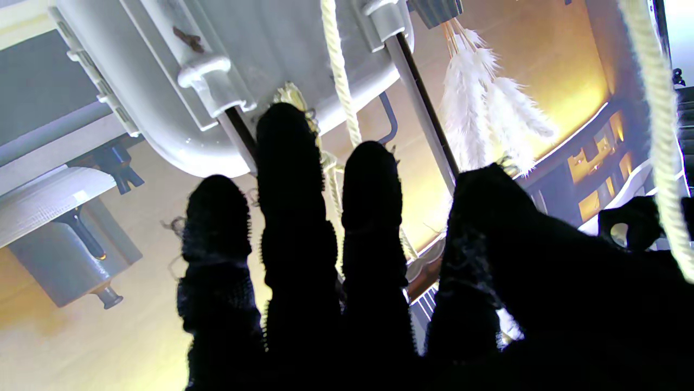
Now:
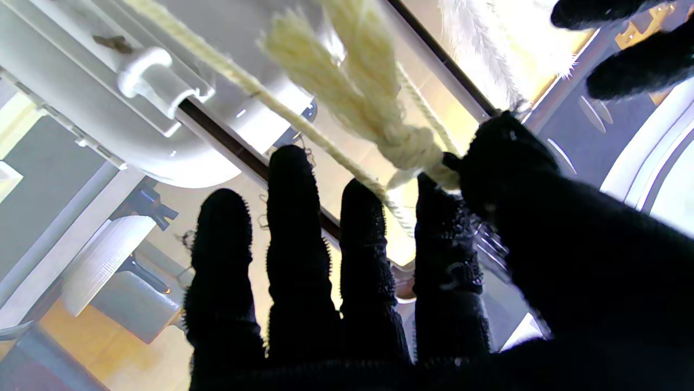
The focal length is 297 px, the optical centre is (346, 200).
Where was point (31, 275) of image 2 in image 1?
out of view
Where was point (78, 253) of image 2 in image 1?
[16, 189]
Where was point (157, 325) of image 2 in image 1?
[77, 290]
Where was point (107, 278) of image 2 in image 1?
[38, 225]
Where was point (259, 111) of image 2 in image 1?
hidden
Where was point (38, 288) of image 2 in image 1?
out of view
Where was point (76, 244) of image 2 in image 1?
[18, 178]
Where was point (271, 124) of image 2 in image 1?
hidden
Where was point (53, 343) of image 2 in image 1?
out of view
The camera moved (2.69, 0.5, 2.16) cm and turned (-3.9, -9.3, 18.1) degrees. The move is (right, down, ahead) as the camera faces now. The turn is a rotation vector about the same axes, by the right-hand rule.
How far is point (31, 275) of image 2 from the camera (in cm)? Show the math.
Same point in image 1: out of view, so can't triangulate
Depth by eye ≈ 34.4 cm
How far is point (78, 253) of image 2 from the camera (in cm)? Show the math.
Same point in image 1: (16, 189)
Lens distortion: too large to triangulate
Depth by eye ≈ 35.2 cm
